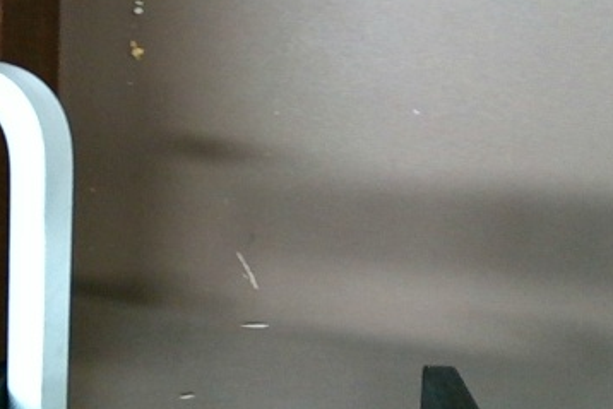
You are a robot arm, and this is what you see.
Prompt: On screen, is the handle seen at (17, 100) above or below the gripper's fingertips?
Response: Above.

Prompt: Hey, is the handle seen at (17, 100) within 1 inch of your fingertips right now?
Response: No.

